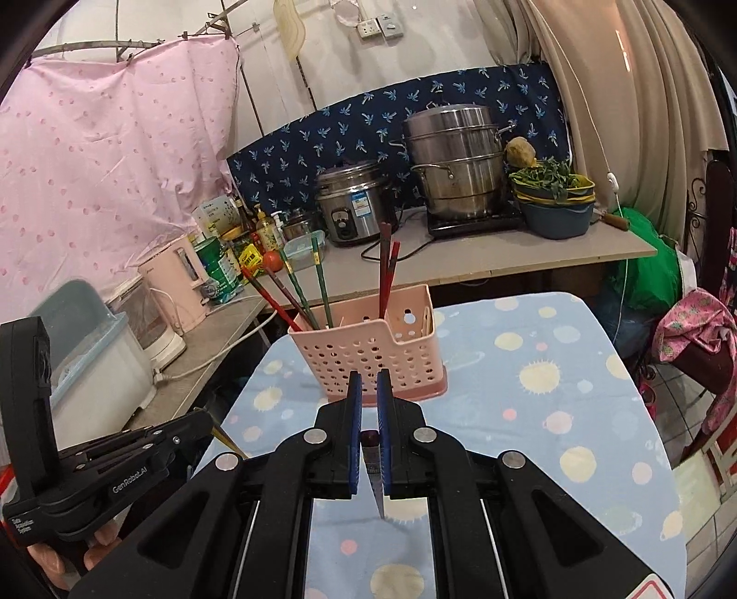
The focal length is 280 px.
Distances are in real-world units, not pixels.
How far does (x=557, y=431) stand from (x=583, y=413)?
4.6 cm

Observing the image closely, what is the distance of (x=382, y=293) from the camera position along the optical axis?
1.187 feet

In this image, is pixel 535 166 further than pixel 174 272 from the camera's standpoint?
Yes

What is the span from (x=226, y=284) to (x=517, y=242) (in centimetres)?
87.3

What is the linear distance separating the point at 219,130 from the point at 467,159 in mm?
1060

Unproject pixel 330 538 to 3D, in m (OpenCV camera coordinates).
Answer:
(-0.045, 0.258, 0.244)

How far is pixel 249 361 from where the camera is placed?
2.724ft

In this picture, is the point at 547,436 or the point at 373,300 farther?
the point at 373,300

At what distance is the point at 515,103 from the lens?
0.75 m

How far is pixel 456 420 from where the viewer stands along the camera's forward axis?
336 millimetres

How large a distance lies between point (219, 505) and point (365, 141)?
1.16 meters

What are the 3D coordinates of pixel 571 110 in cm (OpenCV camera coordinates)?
(70.8, -70.0, 62.4)

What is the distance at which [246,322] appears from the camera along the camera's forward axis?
25.18 inches

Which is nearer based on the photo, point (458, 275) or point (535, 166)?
point (458, 275)

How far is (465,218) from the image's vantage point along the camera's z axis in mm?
740

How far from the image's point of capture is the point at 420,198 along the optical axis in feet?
3.68

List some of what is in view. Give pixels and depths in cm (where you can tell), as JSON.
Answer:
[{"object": "gold stem", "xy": [228, 440]}, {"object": "pink perforated basket", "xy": [369, 360], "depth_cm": 36.0}, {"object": "dark red chopstick", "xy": [384, 269], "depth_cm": 35.0}]

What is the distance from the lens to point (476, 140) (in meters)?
0.60
